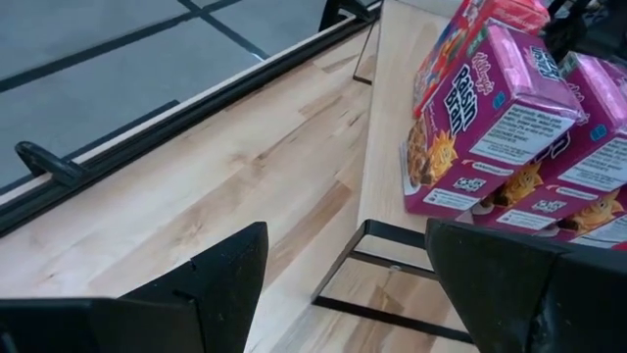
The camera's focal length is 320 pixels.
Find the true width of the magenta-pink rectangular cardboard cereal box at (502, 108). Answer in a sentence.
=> For the magenta-pink rectangular cardboard cereal box at (502, 108), the width is 80 mm.
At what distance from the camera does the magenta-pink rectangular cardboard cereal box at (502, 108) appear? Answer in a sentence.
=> In camera coordinates, the magenta-pink rectangular cardboard cereal box at (502, 108) has a depth of 163 mm.
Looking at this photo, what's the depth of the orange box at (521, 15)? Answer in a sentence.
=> The orange box at (521, 15) has a depth from the camera of 207 mm.
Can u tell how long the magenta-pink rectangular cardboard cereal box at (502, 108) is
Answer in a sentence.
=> The span of the magenta-pink rectangular cardboard cereal box at (502, 108) along its longest direction is 125 mm.
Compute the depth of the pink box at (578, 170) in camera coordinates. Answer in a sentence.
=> The distance from the camera to the pink box at (578, 170) comes out to 185 mm.
